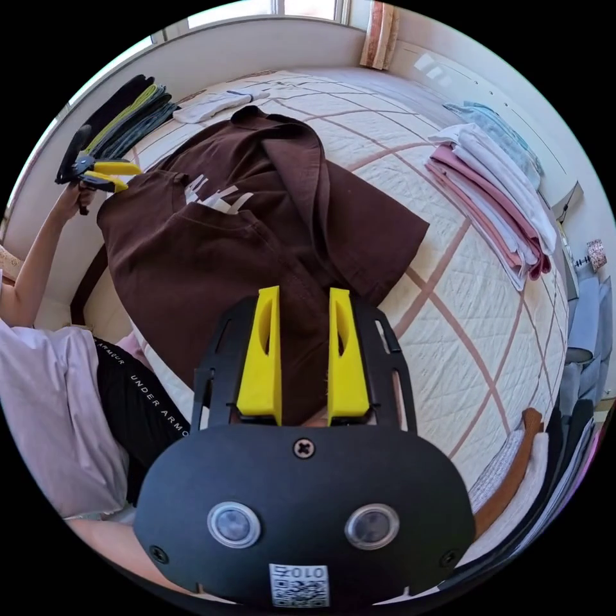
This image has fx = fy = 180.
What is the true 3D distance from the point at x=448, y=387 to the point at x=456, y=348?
0.05 m
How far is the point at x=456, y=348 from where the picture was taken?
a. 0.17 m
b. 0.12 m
a
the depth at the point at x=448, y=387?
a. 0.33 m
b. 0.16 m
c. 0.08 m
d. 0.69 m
b
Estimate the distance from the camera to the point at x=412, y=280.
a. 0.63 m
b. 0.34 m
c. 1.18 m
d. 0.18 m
d
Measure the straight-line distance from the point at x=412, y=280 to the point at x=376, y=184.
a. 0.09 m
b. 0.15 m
b
